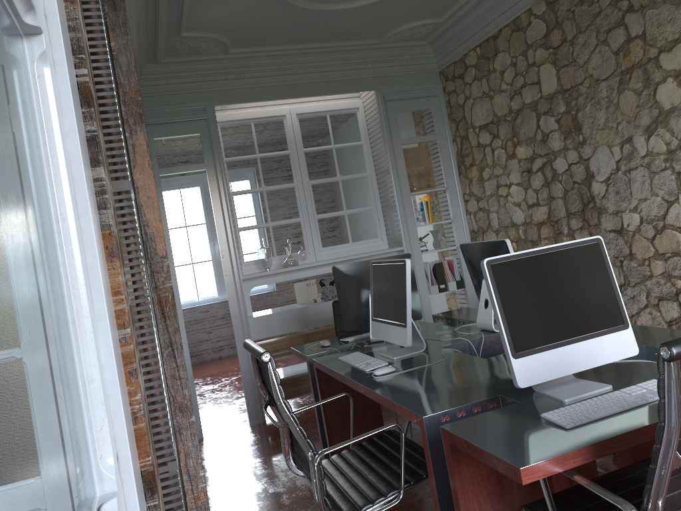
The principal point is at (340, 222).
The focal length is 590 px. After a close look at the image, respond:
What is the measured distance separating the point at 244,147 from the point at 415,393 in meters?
3.57

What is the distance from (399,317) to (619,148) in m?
1.92

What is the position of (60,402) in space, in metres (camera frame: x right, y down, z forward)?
(-0.19, 0.12, 0.40)

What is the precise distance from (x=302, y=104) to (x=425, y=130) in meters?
1.35

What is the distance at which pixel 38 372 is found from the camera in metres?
0.35

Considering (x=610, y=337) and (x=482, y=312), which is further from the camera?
(x=482, y=312)

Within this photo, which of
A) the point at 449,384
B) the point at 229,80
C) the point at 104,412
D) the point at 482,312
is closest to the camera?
the point at 104,412

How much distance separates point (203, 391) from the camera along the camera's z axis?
253 inches

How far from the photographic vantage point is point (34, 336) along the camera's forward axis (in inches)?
13.9

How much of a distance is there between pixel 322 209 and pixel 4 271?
5.22 meters

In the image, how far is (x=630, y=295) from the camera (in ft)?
12.5

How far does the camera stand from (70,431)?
42 centimetres

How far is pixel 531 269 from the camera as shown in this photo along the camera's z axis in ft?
6.38

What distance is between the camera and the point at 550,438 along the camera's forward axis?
5.20 ft

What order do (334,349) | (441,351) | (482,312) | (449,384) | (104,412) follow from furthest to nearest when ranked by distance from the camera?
(334,349), (482,312), (441,351), (449,384), (104,412)

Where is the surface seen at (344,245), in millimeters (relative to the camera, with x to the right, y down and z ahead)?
(41, 213, 5539)

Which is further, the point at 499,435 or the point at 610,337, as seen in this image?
the point at 610,337

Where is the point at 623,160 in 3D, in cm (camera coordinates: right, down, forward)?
(177, -39, 368)

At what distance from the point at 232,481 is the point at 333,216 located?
258 cm

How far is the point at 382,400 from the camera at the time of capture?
2298 mm

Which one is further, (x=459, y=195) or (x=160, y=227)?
(x=459, y=195)

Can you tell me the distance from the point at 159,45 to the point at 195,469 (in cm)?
324

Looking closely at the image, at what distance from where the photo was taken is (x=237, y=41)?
4.52 m
